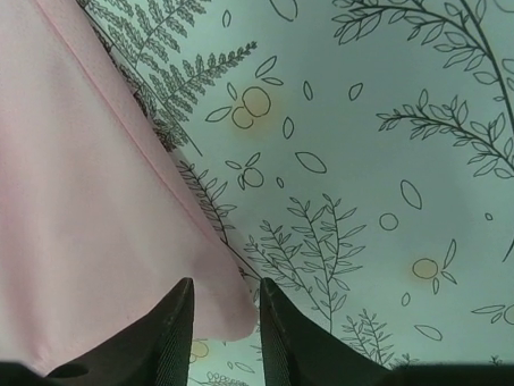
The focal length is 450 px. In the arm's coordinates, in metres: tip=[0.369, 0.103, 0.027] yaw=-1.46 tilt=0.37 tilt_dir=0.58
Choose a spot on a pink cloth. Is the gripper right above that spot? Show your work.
Pink cloth: at (33, 219)
Going straight down, the gripper lands at: (232, 264)
Error right in the image ≈ -0.076 m
Error up in the image ≈ 0.010 m
Image right, in the arm's axes = (cos(yaw), sin(yaw)) = (cos(-1.46), sin(-1.46)) = (0.111, -0.994)
Image up, in the arm's axes = (-sin(yaw), cos(yaw)) = (0.994, 0.111)
Move = error right × image right + error up × image up = -0.076 × (0.111, -0.994) + 0.010 × (0.994, 0.111) = (0.002, 0.077) m
New position = tip + move = (0.369, 0.103) + (0.002, 0.077) = (0.371, 0.180) m
Length of the move = √(0.002² + 0.077²) = 0.077 m
Lined up (within 0.02 m)? 0.077 ≥ 0.02, so no
